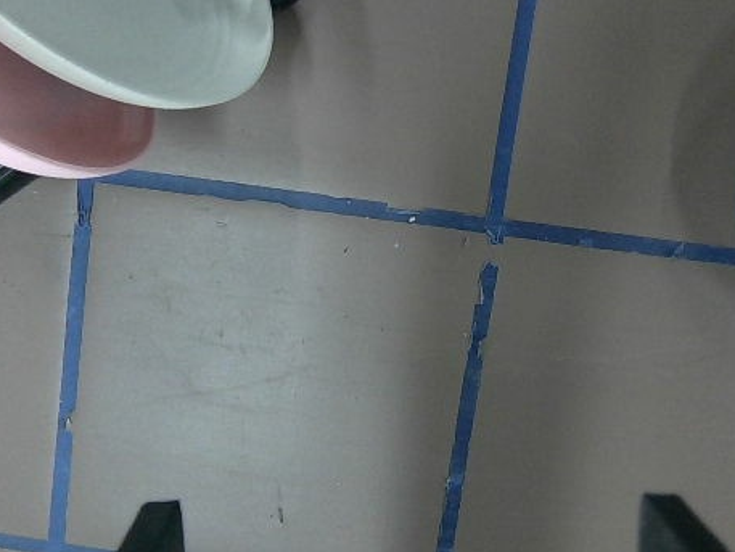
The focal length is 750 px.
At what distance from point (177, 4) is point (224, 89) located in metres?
0.063

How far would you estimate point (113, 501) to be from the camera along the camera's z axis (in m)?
0.464

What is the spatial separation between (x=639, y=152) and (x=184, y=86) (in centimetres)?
25.5

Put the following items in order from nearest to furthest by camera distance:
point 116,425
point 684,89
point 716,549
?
point 716,549 → point 684,89 → point 116,425

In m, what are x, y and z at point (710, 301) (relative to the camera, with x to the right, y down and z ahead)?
(0.199, 0.015, 0.440)

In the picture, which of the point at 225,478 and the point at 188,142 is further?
the point at 225,478

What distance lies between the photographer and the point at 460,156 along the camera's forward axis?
0.426 m

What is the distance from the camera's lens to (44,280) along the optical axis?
1.445 ft

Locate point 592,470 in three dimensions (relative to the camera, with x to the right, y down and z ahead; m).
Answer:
(0.135, 0.117, 0.457)

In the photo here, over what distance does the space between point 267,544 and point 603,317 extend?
24.7cm

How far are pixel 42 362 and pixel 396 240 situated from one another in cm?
22.6

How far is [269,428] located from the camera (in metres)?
0.455

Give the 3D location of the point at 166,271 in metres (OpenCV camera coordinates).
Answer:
(-0.119, -0.003, 0.439)

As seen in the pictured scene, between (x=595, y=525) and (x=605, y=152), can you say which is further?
(x=595, y=525)

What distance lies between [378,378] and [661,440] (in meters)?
0.172

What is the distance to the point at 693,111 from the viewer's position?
421 millimetres

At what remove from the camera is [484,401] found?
1.478 ft

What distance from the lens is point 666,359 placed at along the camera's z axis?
1.461ft

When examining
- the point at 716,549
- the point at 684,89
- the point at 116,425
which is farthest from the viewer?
the point at 116,425

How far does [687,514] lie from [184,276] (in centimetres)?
34.7

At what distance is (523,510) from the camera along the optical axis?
0.462 m

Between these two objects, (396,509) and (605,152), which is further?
(396,509)

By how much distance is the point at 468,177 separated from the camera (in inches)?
16.85
